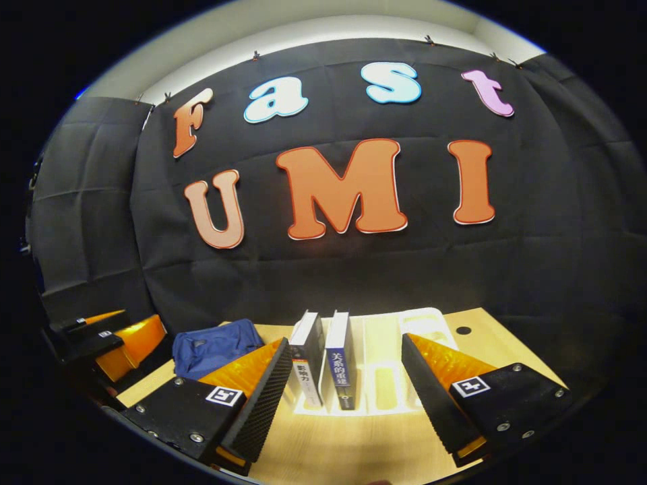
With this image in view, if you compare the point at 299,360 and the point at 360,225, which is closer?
the point at 299,360

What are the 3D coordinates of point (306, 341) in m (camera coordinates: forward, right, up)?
(0.337, -0.030, -0.190)

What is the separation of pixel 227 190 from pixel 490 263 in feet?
3.001

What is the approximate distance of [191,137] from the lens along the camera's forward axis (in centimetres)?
58.4

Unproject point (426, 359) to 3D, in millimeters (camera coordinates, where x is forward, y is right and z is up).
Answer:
(94, 56, -73)

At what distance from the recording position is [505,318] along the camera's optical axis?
593mm

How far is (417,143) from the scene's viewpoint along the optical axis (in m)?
0.509

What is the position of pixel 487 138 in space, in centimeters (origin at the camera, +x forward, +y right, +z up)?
(45.2, 49.8, 37.6)

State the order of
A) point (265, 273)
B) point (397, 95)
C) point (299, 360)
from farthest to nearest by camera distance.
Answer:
point (265, 273), point (397, 95), point (299, 360)

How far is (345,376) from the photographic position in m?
0.303

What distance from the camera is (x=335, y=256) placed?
657 millimetres

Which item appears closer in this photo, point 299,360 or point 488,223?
point 299,360

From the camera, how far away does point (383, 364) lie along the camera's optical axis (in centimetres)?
47.6

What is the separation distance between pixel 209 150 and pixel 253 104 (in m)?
0.225

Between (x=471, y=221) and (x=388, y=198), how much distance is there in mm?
278

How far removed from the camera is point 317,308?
73.9 cm

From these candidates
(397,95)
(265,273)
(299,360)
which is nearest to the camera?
(299,360)

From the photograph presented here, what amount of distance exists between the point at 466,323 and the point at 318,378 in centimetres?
52.4

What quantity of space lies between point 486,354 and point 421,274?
35.9 cm

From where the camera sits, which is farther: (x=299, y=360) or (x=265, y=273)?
(x=265, y=273)

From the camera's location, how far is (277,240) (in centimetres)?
67.4

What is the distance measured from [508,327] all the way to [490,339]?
326 mm

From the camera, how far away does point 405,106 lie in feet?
1.562
